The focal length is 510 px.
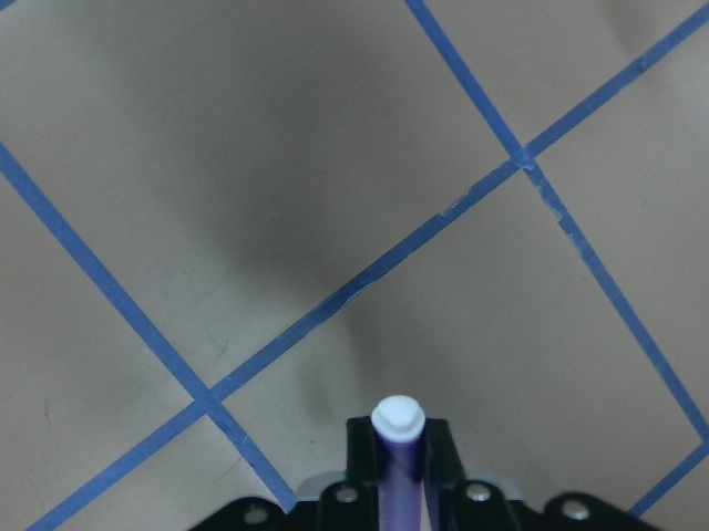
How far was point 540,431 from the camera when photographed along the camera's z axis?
0.334m

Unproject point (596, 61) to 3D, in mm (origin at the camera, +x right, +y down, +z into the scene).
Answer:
(153, -132, 328)

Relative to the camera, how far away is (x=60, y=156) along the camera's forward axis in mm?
280

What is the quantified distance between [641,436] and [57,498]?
14.40 inches

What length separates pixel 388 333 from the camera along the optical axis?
0.314 metres

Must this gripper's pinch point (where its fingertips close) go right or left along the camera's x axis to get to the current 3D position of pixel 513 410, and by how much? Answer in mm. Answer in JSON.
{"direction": "right", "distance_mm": 88}

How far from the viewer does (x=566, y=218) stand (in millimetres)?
329

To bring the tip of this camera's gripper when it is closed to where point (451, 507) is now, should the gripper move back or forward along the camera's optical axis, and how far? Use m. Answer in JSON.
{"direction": "back", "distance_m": 0.050}

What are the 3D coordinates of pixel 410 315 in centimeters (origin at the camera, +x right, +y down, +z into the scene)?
(3.3, 3.0, 31.6)

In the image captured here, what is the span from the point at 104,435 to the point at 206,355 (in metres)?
0.071

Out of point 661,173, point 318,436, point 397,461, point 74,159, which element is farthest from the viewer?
point 661,173

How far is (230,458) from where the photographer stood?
0.991ft

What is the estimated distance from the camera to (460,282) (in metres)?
0.320

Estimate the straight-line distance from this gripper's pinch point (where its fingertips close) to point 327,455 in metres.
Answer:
0.164

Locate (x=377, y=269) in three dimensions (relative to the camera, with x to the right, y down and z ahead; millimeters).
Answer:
(12, 1, 311)

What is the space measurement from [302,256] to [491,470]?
18.3cm

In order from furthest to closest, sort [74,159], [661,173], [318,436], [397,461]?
[661,173] → [318,436] → [74,159] → [397,461]

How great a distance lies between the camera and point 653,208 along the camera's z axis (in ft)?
1.113

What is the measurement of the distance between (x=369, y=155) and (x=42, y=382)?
0.738 ft

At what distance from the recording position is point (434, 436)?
144 millimetres

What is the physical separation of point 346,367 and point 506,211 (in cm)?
13.9

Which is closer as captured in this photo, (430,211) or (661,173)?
(430,211)

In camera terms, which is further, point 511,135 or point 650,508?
point 650,508

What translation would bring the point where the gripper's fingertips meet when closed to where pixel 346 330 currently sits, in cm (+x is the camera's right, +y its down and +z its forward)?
(-1.9, -2.0, 15.0)

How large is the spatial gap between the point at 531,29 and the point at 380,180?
136 millimetres

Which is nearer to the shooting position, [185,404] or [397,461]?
[397,461]

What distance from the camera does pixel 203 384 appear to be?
0.977ft
